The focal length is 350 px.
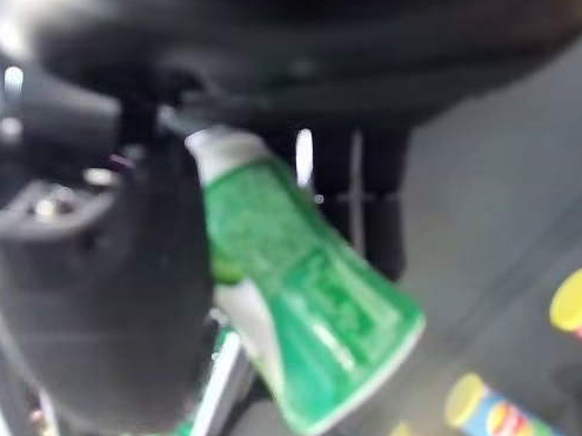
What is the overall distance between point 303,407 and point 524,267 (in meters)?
0.507

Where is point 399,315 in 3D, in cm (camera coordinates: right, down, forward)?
(2.8, 2.5, 8.9)

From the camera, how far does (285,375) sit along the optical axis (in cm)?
8.9

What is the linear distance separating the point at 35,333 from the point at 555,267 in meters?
0.560

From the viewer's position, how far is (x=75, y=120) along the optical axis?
2.21 inches

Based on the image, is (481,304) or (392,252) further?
(481,304)

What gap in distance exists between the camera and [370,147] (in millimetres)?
127

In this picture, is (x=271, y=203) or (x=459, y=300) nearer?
(x=271, y=203)

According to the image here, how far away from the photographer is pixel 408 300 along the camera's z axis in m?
0.096

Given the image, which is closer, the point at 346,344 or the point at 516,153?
the point at 346,344

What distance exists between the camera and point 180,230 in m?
0.064

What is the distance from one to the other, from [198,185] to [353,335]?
51 mm

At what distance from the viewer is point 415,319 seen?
3.54 inches

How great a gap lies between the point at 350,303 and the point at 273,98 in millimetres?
53

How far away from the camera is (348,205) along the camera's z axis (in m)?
0.140

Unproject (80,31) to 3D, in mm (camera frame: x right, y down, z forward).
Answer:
(-27, -25, 48)

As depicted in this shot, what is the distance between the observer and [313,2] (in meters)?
0.045

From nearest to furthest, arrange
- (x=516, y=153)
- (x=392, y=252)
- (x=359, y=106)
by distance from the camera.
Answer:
(x=359, y=106)
(x=392, y=252)
(x=516, y=153)

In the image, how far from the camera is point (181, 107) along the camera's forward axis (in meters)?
0.065

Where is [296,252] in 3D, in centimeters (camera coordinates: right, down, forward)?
(0.2, 0.9, 9.4)

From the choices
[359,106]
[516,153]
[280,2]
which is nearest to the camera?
[280,2]

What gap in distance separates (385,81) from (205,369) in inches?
2.83
